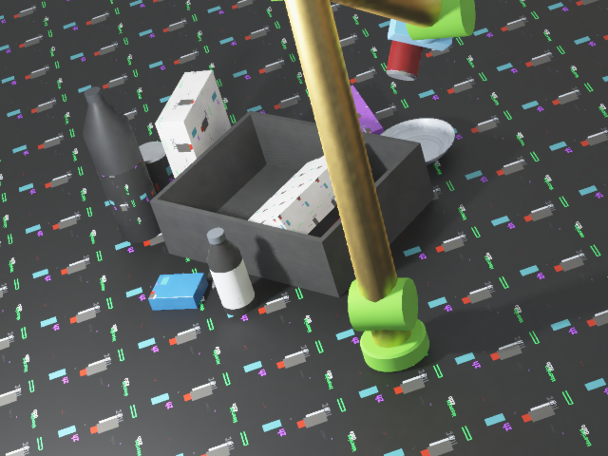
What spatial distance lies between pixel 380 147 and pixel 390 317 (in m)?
0.51

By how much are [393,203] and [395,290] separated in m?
0.36

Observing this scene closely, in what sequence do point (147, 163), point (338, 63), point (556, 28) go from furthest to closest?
point (556, 28) > point (147, 163) > point (338, 63)

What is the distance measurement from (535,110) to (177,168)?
0.68 metres

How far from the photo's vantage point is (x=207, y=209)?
344.4 cm

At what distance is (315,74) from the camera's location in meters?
2.71

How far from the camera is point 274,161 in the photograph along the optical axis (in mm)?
3534

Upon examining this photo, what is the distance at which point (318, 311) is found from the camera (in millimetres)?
3138

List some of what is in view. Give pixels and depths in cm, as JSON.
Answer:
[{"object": "box", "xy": [178, 292], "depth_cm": 324.2}]

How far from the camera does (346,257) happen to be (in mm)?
3149

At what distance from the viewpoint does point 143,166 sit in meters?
3.40

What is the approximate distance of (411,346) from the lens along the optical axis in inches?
115.77

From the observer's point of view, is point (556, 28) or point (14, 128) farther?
point (14, 128)

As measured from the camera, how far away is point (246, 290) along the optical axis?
124.77 inches

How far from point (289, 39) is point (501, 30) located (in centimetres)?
47.6

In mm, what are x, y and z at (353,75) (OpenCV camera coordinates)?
(101, -310, 3750)

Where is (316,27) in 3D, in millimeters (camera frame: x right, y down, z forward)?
(19, -291, 2670)

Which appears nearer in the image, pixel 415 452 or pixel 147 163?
pixel 415 452
